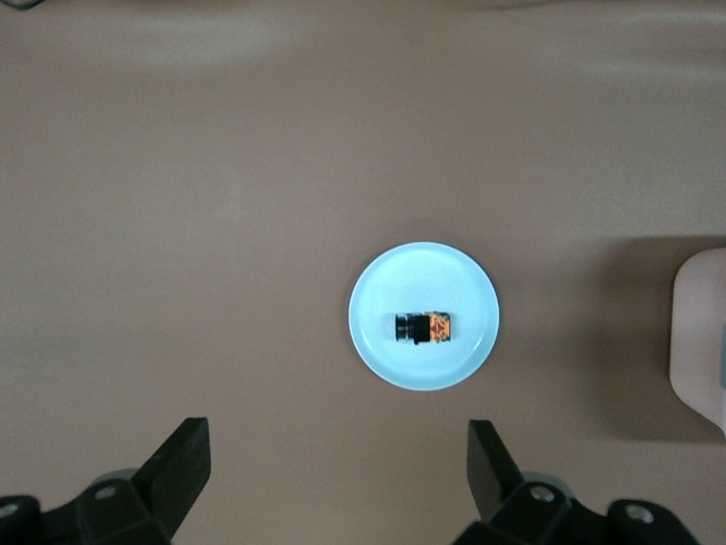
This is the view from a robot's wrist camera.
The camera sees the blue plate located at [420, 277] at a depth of fifty-five centimetres.
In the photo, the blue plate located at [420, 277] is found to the right of the gripper.
